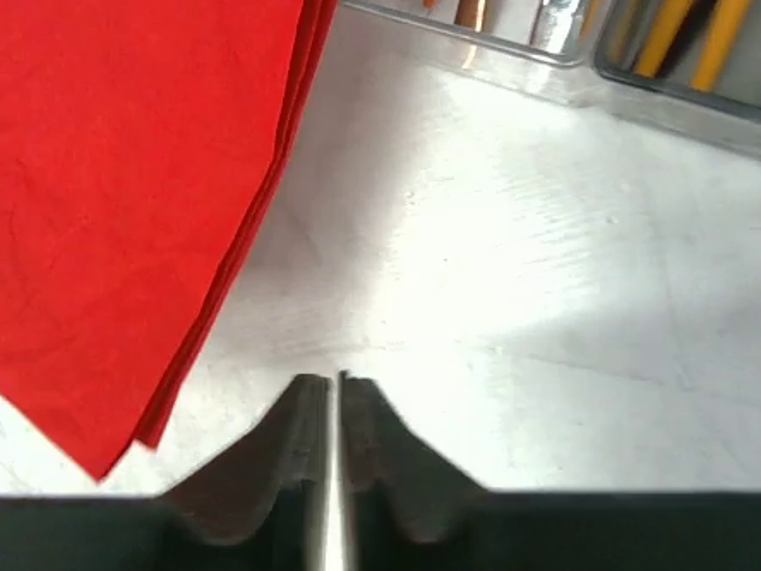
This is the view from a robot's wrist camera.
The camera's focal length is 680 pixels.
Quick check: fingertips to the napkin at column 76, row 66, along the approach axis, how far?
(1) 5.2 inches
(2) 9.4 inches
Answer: 1
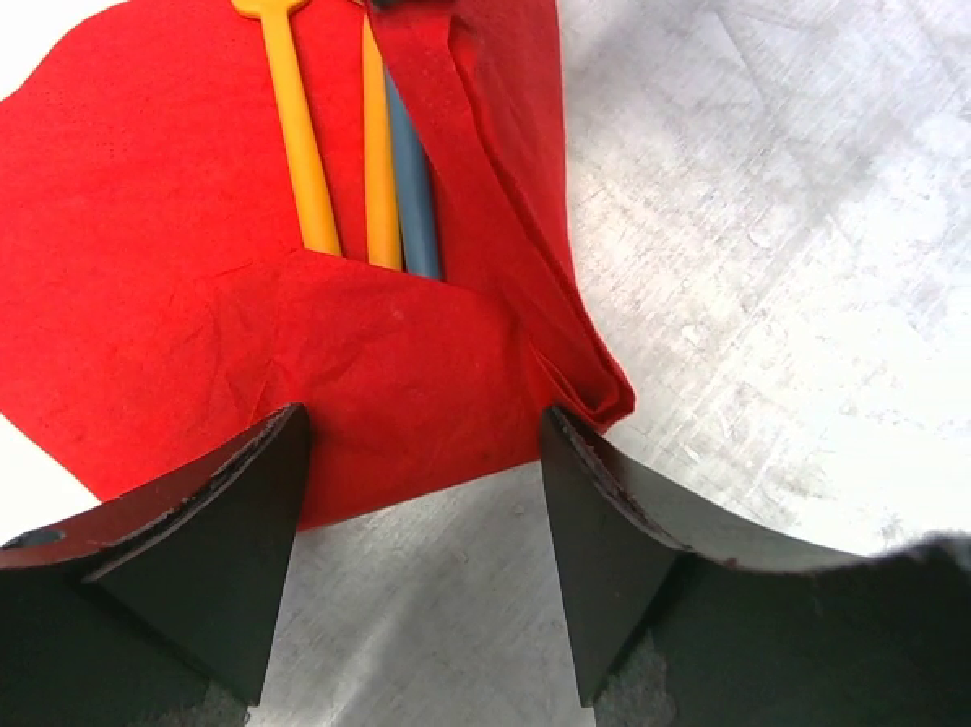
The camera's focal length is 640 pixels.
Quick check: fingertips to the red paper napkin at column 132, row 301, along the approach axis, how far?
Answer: 1.1 inches.
